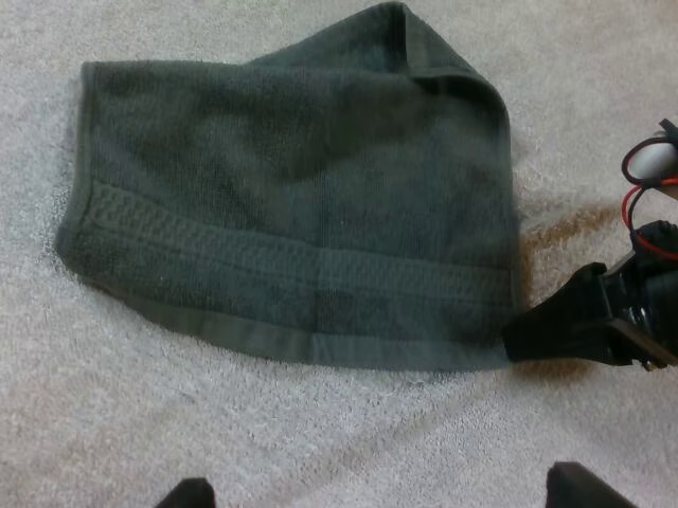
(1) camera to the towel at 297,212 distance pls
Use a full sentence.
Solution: The distance from the camera to the towel at 297,212 is 37.2cm.
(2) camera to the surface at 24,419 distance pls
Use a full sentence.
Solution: The distance from the camera to the surface at 24,419 is 29.6cm.
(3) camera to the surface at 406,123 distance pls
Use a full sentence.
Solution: The distance from the camera to the surface at 406,123 is 41.1cm.
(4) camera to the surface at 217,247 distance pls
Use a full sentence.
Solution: The distance from the camera to the surface at 217,247 is 35.0cm.
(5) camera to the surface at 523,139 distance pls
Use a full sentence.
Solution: The distance from the camera to the surface at 523,139 is 44.8cm.
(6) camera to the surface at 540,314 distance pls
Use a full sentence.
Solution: The distance from the camera to the surface at 540,314 is 33.0cm.
